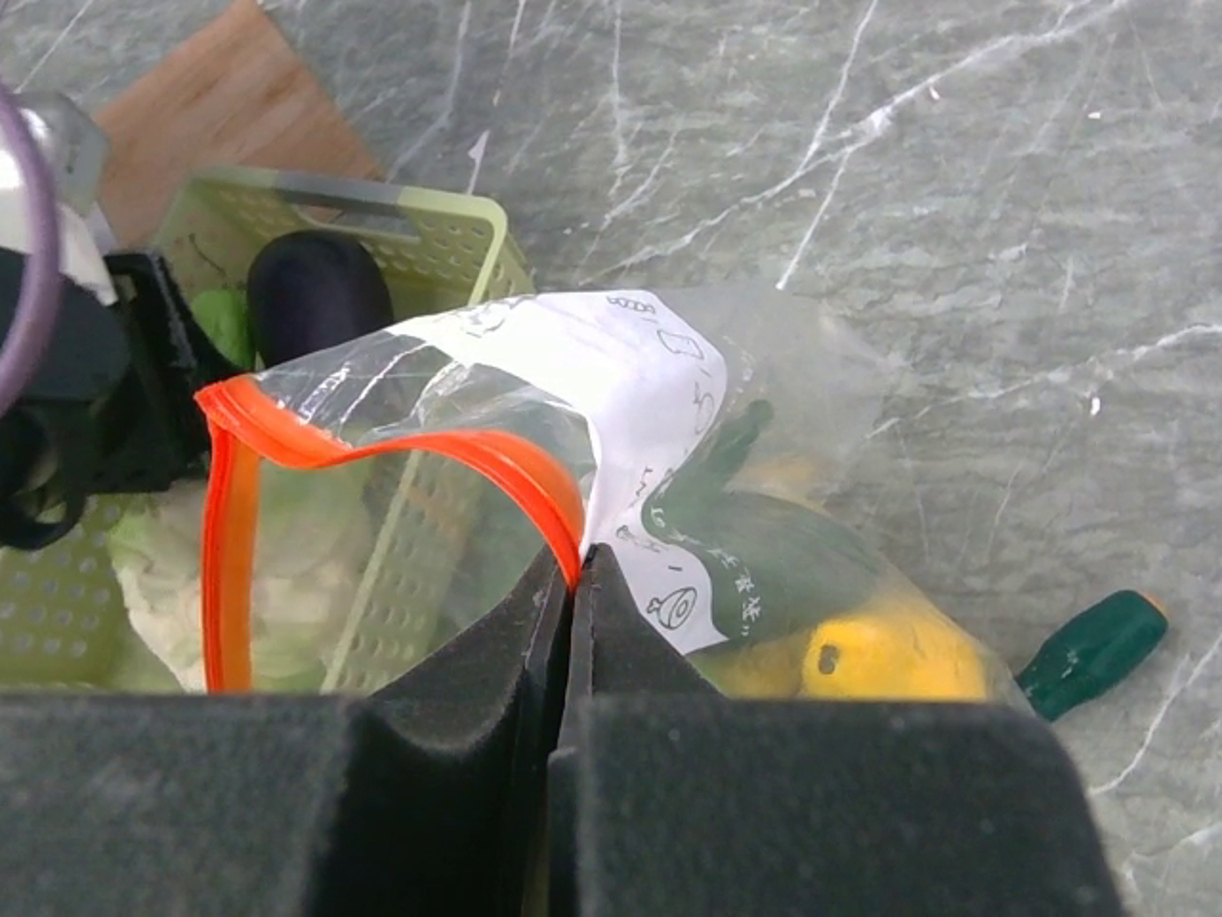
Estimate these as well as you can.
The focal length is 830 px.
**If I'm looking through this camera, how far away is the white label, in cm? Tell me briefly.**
Maybe 15.6 centimeters.

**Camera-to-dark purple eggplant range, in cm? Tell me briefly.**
That's 41.8 centimeters.

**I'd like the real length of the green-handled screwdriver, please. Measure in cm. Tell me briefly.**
around 5.9 centimeters

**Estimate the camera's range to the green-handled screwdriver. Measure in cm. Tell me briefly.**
About 31.4 centimeters.

